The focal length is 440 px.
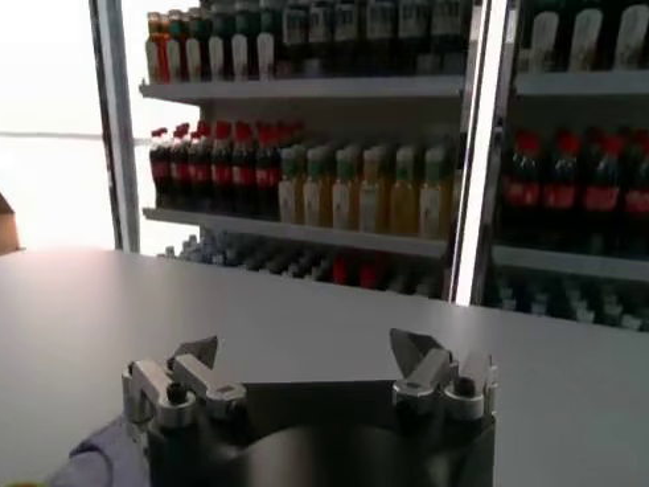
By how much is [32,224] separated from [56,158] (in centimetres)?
52.2

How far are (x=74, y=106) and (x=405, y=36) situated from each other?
6.754ft

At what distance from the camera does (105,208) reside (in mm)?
2322

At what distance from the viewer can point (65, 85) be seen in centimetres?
216.6

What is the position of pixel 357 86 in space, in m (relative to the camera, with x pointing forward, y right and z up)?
(0.759, 0.056, 0.268)

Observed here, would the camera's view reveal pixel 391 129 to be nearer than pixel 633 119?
No

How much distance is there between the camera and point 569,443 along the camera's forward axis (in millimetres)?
275

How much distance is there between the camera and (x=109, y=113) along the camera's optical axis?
3.886 ft

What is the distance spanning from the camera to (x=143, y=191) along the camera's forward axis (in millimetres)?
2158

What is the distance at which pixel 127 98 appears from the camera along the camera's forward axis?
6.579ft

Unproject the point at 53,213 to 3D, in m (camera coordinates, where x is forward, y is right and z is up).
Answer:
(2.475, -1.598, 0.176)

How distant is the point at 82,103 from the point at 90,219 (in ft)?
2.036

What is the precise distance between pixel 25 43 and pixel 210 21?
6.378 feet

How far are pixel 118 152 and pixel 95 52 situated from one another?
26.9cm

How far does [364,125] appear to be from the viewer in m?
1.023

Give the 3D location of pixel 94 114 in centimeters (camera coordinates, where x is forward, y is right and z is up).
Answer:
(215.9, -117.2, 65.7)

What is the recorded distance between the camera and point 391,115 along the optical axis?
3.260 ft

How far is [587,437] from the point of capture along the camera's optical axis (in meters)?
0.281

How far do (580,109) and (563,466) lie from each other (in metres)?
0.781
